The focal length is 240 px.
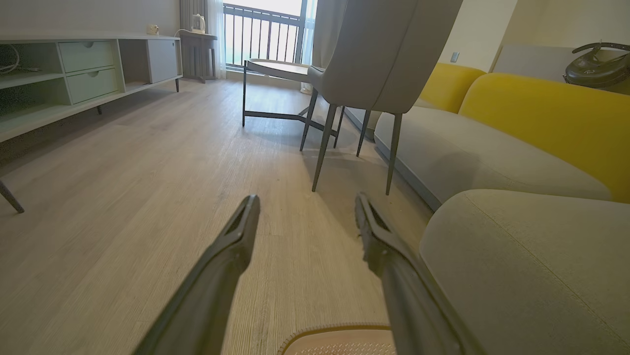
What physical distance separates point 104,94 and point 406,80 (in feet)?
5.461

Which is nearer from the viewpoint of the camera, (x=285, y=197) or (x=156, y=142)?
(x=285, y=197)

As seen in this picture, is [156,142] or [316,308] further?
[156,142]

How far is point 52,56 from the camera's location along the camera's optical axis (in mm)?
1045

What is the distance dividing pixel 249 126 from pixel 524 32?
2490 mm

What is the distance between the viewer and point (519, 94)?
1.357 meters

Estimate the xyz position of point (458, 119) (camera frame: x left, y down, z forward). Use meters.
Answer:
(-0.823, -0.280, 1.350)

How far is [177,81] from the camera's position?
232.1 cm

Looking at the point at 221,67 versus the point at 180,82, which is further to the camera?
the point at 221,67

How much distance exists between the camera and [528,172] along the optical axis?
0.780 metres

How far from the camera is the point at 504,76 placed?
151.5cm

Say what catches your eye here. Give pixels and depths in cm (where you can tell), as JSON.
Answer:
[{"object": "grey chair", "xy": [379, 49], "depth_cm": 87.1}, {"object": "grey sofa", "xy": [492, 162], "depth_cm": 84.1}, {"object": "bright window", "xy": [266, 29]}, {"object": "kettle", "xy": [198, 22], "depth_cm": 282.2}, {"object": "low pale-green cabinet", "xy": [74, 74], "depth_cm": 114.6}, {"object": "small table", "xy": [275, 69], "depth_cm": 142.1}]

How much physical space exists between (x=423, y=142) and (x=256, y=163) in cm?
86.7

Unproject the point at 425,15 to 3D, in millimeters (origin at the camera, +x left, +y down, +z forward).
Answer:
(-389, -531, 814)

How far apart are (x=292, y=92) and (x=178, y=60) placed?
131.6cm

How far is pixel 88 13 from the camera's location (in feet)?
5.152

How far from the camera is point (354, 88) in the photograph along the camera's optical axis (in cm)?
96.6

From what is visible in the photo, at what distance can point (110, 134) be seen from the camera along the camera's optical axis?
4.456 ft
